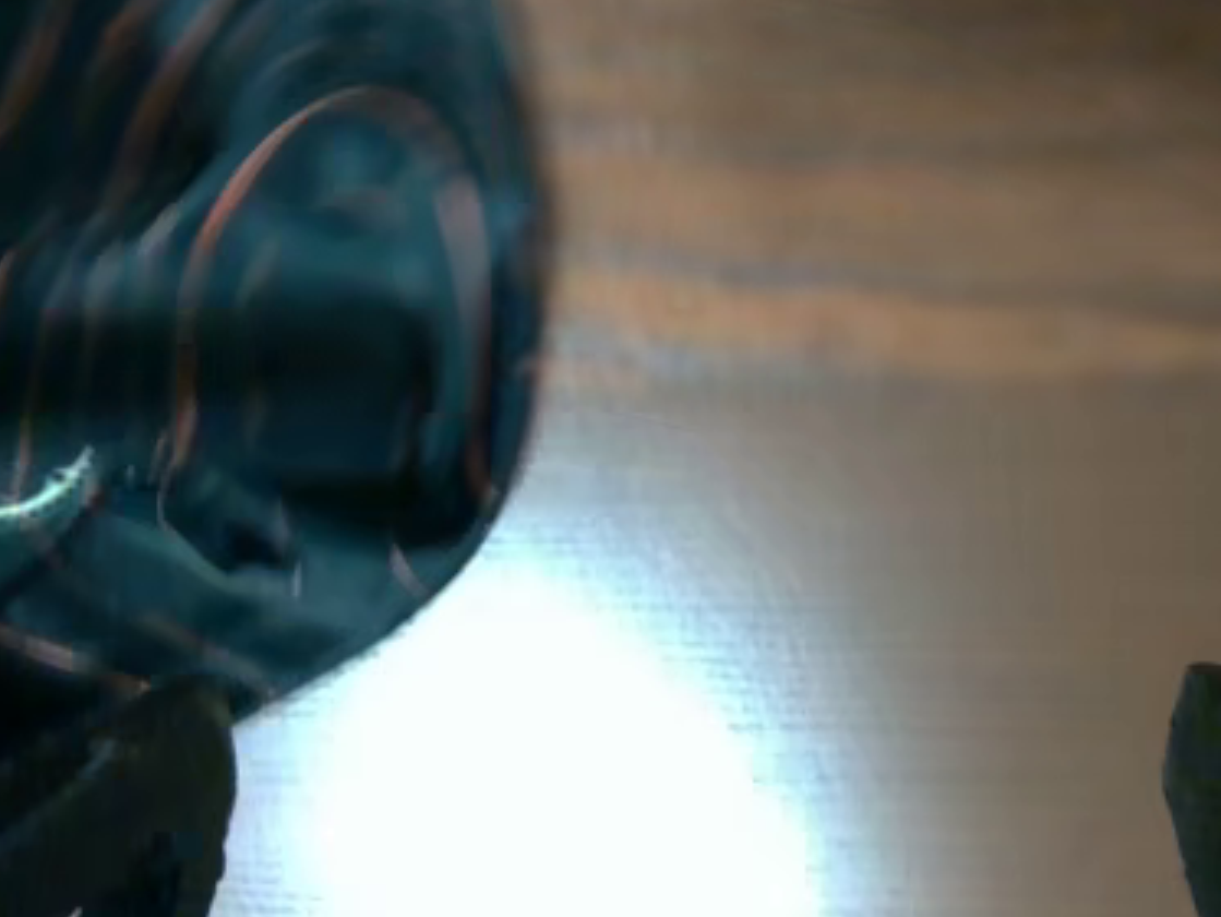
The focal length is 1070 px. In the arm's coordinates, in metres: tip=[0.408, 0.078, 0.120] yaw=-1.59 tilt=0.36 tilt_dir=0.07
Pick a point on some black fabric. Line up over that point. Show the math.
Black fabric: at (99, 214)
Spot straight below the gripper: (712, 488)
Gap right in the picture ≈ -0.129 m
Gap up in the picture ≈ 0.056 m
Picture right, in the arm's axes = (cos(yaw), sin(yaw)) = (cos(-1.59), sin(-1.59)) = (-0.019, -1.000)
Picture up, in the arm's axes = (-sin(yaw), cos(yaw)) = (1.000, -0.019)
Move = gap right × picture right + gap up × picture up = -0.129 × (-0.019, -1.000) + 0.056 × (1.000, -0.019) = (0.058, 0.128) m
Target = tip + move = (0.408, 0.078) + (0.058, 0.128) = (0.466, 0.206) m
Distance to move = √(0.058² + 0.128²) = 0.141 m
Lined up to begin with (within 0.02 m)? 0.141 ≥ 0.02, so no
